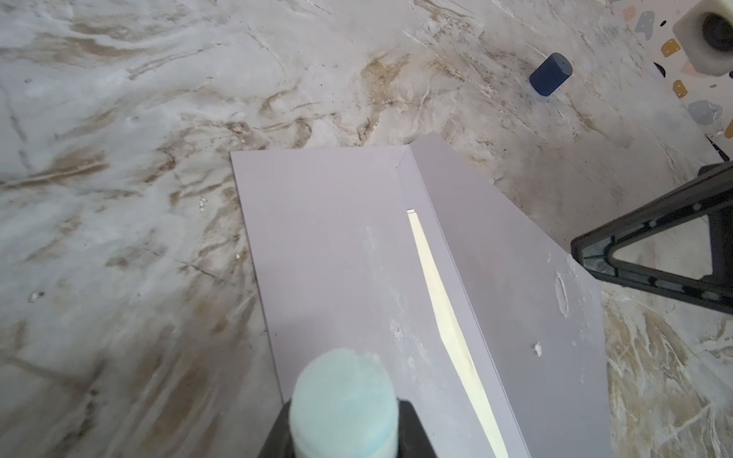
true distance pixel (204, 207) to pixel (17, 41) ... 10.5 centimetres
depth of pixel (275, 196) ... 16.1 centimetres
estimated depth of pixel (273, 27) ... 20.8 centimetres
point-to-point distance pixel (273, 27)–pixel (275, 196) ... 11.4 centimetres
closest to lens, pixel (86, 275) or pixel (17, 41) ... pixel (86, 275)
